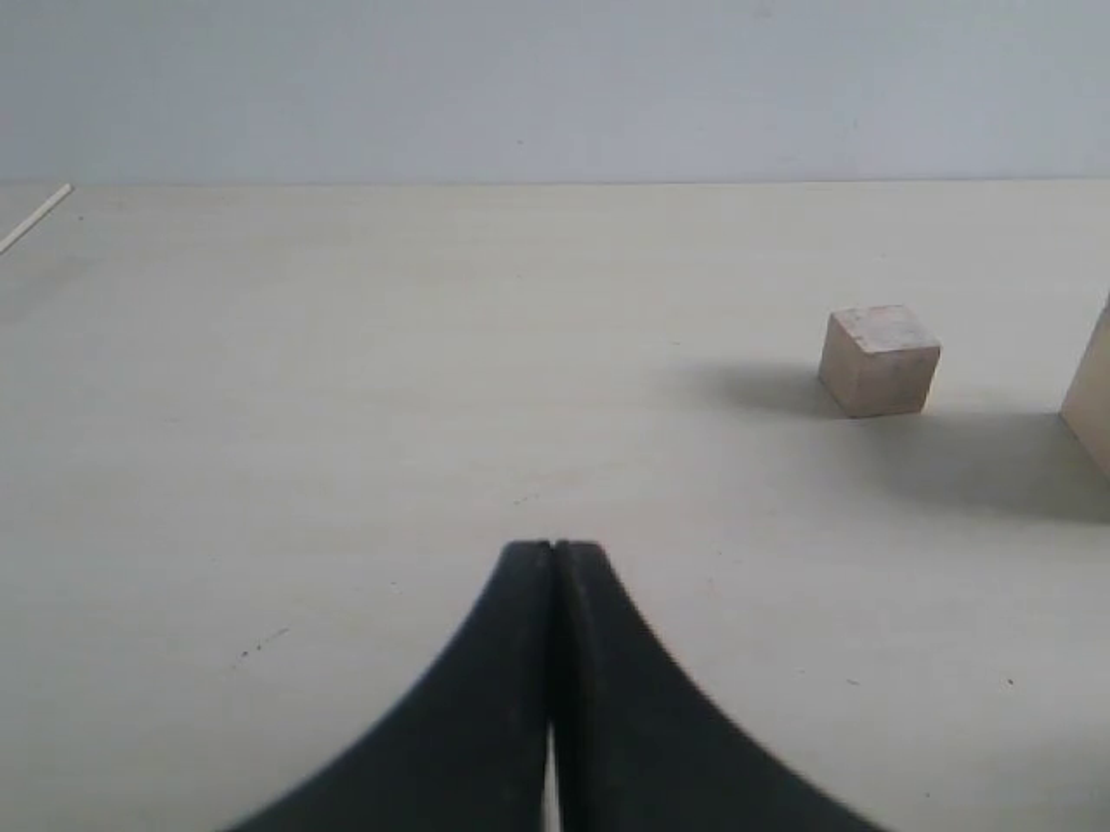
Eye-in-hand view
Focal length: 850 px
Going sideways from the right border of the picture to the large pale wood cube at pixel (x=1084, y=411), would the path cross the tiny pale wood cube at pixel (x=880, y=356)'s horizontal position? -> no
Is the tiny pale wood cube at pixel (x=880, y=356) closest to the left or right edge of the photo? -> right
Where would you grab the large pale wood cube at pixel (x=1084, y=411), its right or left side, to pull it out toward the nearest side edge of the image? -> right
